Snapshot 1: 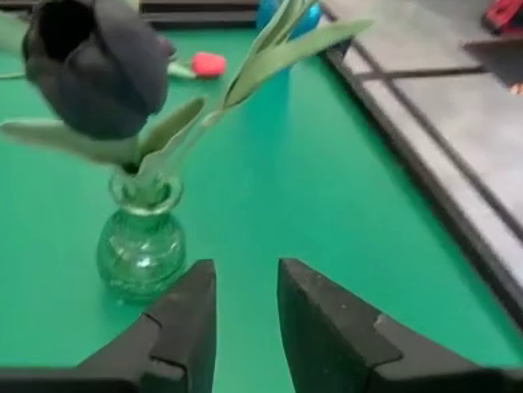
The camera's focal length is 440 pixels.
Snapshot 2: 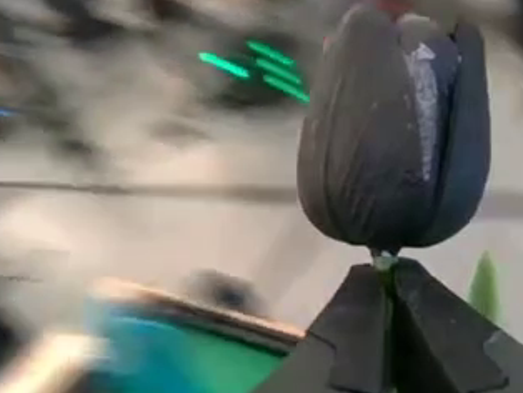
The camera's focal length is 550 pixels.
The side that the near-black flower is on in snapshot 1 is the left.
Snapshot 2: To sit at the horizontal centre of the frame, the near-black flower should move left.
